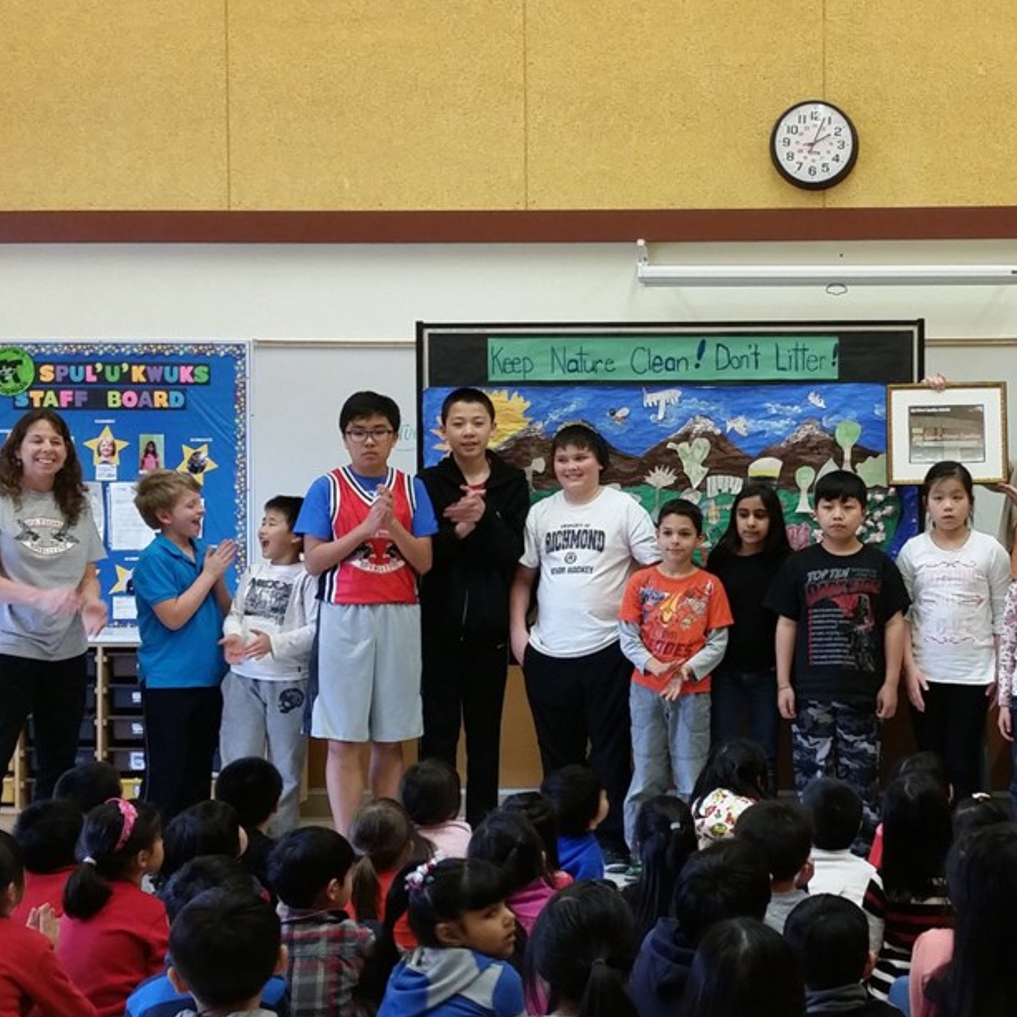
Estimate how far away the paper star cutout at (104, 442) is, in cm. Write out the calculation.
Endpoints: (93, 462), (118, 438)
Real size ≈ 14.6 cm
Size in the image = sqrt((118 - 93)^2 + (462 - 438)^2) = 35 px
Focal length ≈ 1360 px
Depth = focal length * real size / size in the image = 1360 * 14.6 / 35 = 567.3 cm
